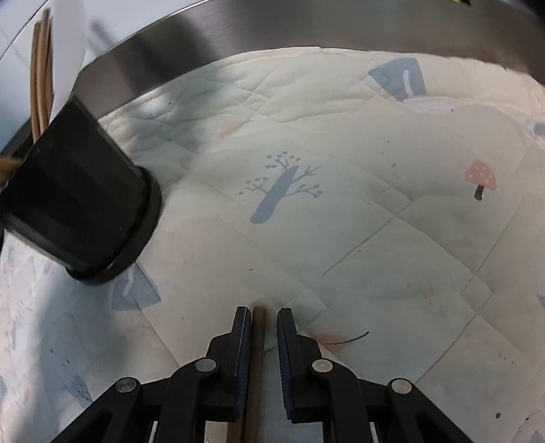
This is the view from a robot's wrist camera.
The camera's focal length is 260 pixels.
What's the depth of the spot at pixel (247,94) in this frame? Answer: 20.5 cm
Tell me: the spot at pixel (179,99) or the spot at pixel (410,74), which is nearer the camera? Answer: The spot at pixel (410,74)
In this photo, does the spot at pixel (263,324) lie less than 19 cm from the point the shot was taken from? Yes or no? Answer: Yes
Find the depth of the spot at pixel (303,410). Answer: 6.1 cm
